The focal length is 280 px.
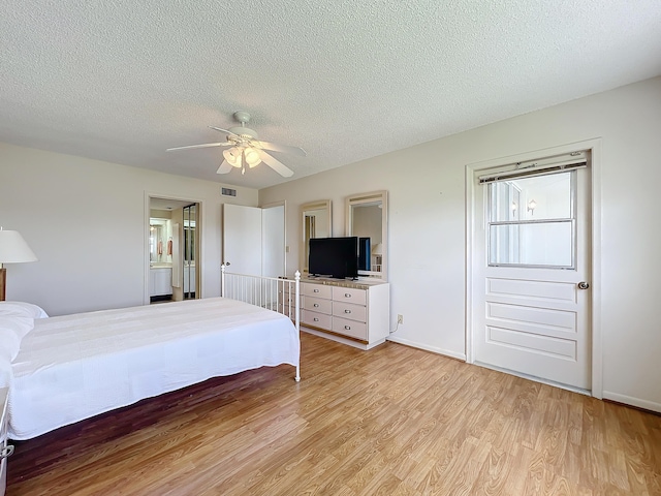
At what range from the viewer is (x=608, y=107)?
7.18 ft

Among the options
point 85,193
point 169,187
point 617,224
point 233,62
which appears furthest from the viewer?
point 169,187

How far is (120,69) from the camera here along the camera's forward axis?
74.4 inches

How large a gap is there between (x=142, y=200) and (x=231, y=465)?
3.97 meters

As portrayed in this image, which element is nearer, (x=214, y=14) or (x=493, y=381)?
(x=214, y=14)

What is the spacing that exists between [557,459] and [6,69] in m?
4.21

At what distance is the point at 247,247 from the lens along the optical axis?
5172 millimetres

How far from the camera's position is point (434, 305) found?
3.17 meters

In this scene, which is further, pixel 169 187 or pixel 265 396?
pixel 169 187

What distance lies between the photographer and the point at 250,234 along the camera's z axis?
523cm

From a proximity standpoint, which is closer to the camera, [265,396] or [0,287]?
[265,396]

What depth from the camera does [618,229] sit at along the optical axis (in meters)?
2.15

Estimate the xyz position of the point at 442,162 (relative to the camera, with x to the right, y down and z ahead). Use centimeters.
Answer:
(124, -94, 310)

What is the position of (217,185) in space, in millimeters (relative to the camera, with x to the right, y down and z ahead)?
(-2020, -1116, 5016)

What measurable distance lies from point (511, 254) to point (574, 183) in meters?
0.77

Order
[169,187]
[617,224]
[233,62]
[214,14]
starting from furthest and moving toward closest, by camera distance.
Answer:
[169,187] → [617,224] → [233,62] → [214,14]

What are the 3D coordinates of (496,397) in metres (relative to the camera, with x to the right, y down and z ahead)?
(1.34, 1.21, 2.28)

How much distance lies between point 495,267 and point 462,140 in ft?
4.46

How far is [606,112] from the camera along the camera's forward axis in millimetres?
2197

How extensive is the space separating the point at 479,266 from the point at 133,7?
128 inches

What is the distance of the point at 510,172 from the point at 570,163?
436 millimetres

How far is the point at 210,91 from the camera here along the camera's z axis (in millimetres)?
2150

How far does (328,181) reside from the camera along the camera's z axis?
4.30m
